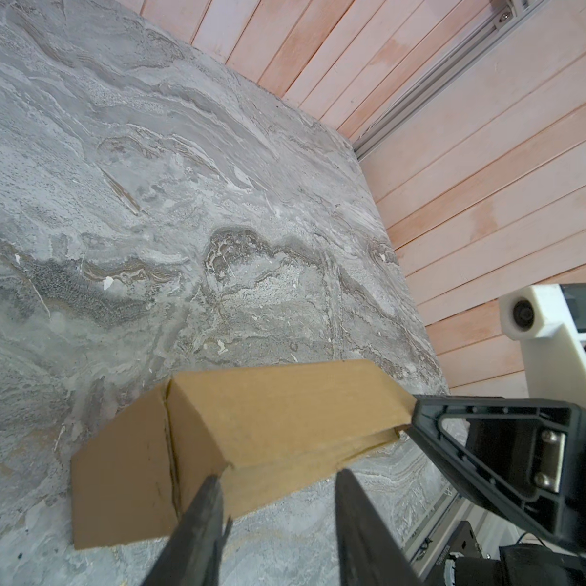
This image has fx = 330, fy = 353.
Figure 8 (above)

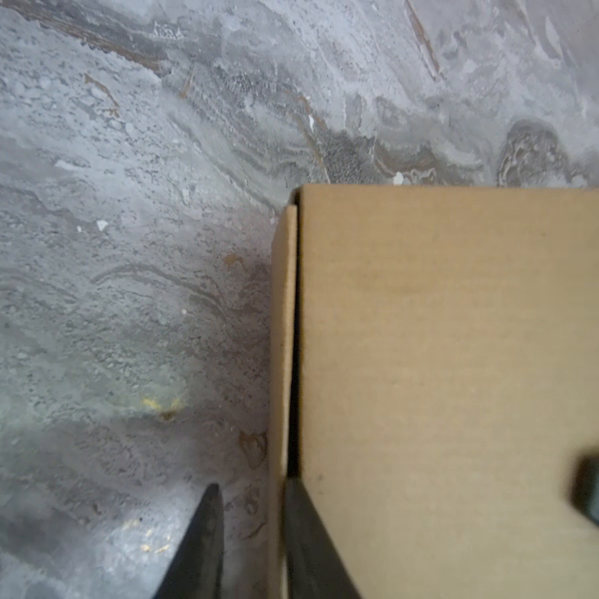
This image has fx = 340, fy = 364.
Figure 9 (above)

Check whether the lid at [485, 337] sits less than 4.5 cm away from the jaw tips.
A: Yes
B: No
B: No
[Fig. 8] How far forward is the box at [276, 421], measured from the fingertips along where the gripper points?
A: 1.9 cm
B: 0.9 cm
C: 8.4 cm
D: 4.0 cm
D: 4.0 cm
